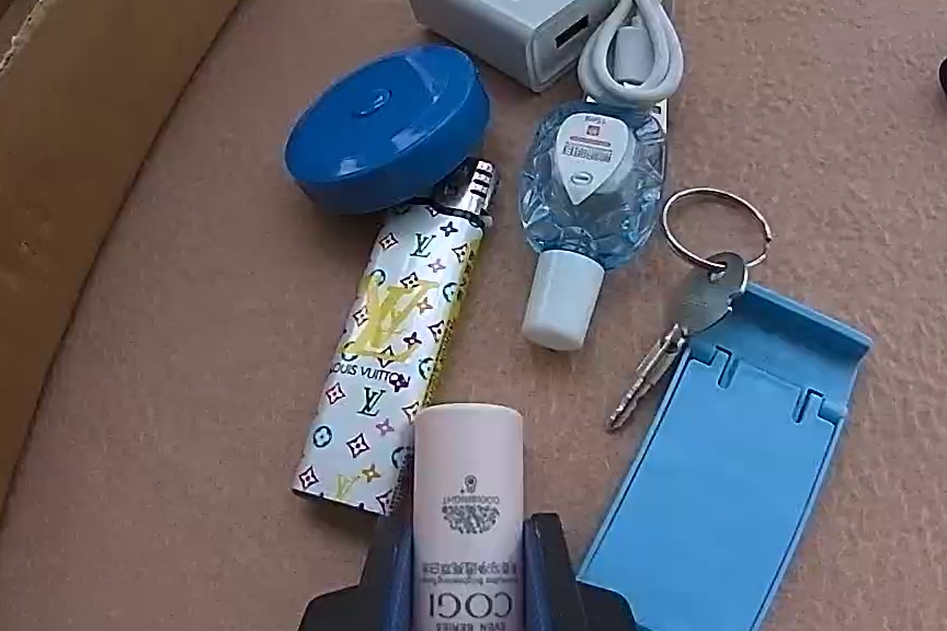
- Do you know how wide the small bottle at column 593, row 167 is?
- 2.7 centimetres or so.
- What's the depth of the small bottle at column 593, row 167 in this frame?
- That's 13.3 centimetres.
